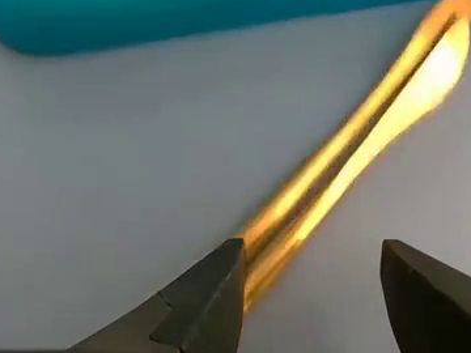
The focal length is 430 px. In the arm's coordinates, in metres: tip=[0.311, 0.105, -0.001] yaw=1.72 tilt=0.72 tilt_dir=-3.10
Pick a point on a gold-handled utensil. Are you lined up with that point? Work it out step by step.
Gold-handled utensil: at (370, 127)
Going straight down, the gripper lands at: (314, 271)
Error right in the picture ≈ 0.019 m
Error up in the picture ≈ 0.047 m
Picture right, in the arm's axes = (cos(yaw), sin(yaw)) = (cos(1.72), sin(1.72)) = (-0.149, 0.989)
Picture up, in the arm's axes = (-sin(yaw), cos(yaw)) = (-0.989, -0.149)
Move = error right × picture right + error up × picture up = 0.019 × (-0.149, 0.989) + 0.047 × (-0.989, -0.149) = (-0.049, 0.012) m
New position = tip + move = (0.311, 0.105) + (-0.049, 0.012) = (0.262, 0.117) m
Length of the move = √((-0.049)² + 0.012²) = 0.050 m
Lined up (within 0.02 m)? 0.050 ≥ 0.02, so no
